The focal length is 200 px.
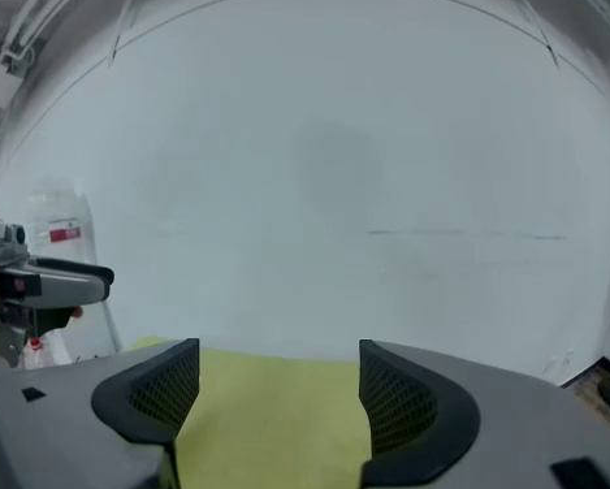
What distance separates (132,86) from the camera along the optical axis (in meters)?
0.546

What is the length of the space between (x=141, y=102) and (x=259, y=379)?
3.635 feet

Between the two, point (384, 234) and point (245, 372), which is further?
point (384, 234)

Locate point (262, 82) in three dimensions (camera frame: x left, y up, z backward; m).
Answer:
(0.130, 0.539, -0.532)

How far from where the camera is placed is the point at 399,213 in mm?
556

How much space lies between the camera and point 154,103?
0.556m

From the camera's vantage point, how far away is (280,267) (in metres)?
0.601

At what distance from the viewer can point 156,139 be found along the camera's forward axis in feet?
1.890

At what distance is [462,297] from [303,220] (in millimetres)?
583

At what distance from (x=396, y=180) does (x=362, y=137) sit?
16.1 cm

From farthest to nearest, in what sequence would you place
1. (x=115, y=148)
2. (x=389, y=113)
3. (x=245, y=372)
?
(x=115, y=148) → (x=389, y=113) → (x=245, y=372)

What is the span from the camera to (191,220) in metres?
0.605

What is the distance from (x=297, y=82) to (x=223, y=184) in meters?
0.412

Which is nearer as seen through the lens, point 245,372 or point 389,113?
point 245,372

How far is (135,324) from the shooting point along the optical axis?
2.253 ft

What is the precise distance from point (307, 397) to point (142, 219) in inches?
32.17

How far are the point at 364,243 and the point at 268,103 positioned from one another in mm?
534

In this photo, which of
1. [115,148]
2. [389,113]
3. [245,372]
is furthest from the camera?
[115,148]

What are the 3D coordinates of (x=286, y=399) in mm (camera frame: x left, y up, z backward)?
(30, -320, -342)

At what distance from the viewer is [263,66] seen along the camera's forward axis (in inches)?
20.58

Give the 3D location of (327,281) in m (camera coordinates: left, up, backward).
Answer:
(-0.068, -0.113, -0.595)

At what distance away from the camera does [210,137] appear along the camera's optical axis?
56.5 centimetres
